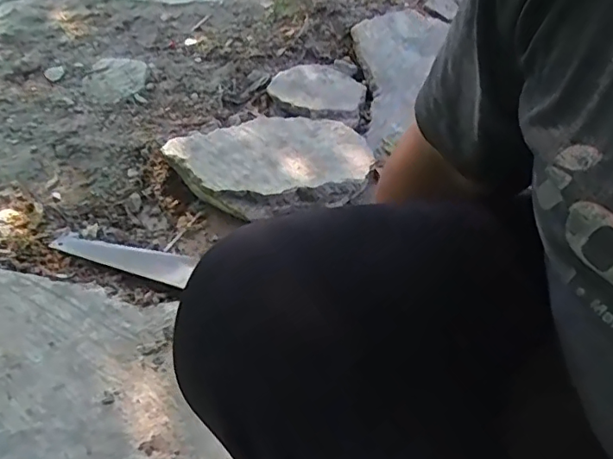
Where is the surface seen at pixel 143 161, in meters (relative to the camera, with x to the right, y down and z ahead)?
(-0.308, -0.128, 1.018)

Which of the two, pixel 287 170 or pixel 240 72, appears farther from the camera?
pixel 240 72

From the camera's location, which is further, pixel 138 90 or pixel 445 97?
pixel 138 90

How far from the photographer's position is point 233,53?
4.488ft

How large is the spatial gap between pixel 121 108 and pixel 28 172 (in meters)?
0.243

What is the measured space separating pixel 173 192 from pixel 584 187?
824mm

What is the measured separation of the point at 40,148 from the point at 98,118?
136 millimetres

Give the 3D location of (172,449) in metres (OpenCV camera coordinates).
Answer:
(-0.164, 0.268, 0.661)

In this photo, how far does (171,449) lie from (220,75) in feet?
2.907

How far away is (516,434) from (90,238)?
743 mm

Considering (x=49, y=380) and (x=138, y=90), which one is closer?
(x=49, y=380)

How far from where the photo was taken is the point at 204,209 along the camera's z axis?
0.964 metres

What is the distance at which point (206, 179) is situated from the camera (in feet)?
3.014

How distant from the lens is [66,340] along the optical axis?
29.39 inches

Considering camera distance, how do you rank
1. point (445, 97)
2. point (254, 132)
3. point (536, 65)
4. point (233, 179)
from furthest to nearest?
point (254, 132), point (233, 179), point (445, 97), point (536, 65)

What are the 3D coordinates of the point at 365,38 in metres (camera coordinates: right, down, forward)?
(0.145, -0.472, 1.335)

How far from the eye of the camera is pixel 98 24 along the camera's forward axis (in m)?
1.510

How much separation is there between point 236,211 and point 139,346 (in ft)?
0.877

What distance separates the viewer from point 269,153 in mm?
976

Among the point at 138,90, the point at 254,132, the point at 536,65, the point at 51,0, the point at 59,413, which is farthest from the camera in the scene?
the point at 51,0

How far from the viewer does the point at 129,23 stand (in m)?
1.516

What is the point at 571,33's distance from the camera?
241 mm

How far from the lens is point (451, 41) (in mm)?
372
